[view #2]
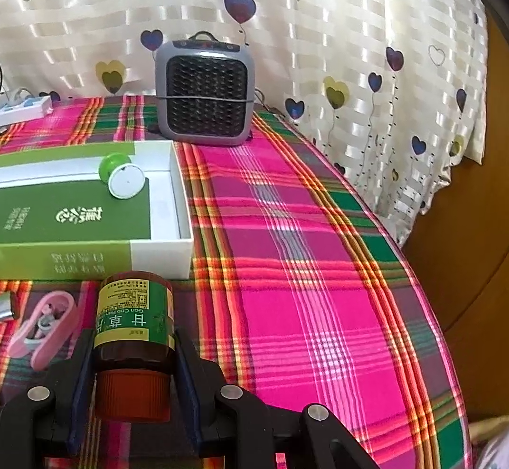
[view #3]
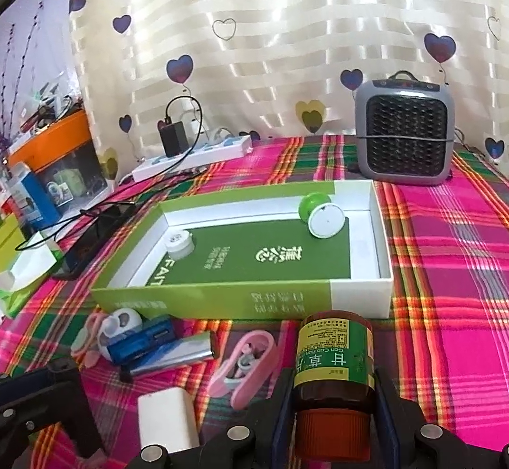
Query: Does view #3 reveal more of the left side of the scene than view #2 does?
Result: yes
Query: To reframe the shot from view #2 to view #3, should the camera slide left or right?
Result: left
